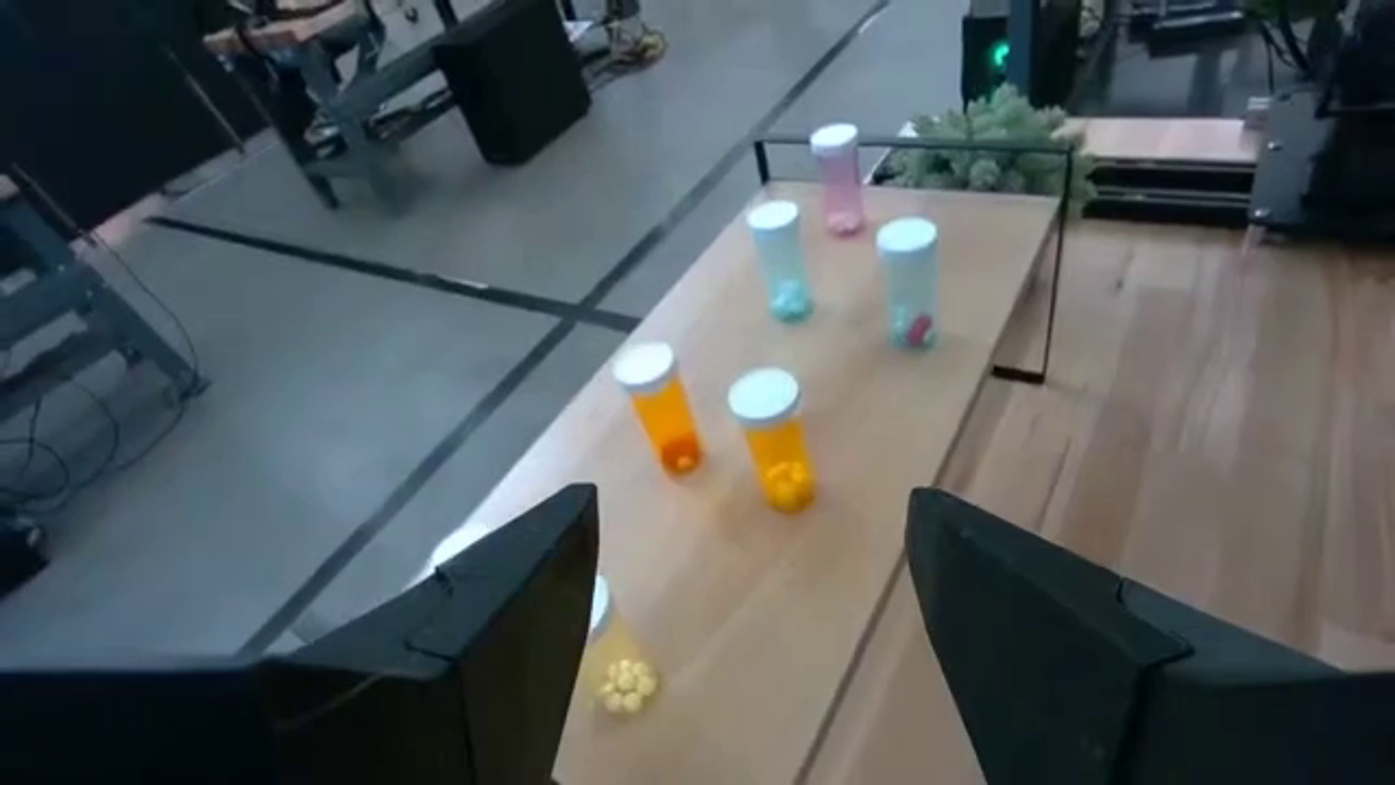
The spot occupied by the pink bottle at (835, 138) is where the white cap at (763, 395) needs to end up; what move in the camera's left/right, up/down and forward/back directions gets it there?
Right: 5.3 centimetres, up: 14.8 centimetres, forward: 13.8 centimetres.
Is the white cap at (763, 395) skinnier than 5 centimetres? Write 1 for yes and 0 for no.
1
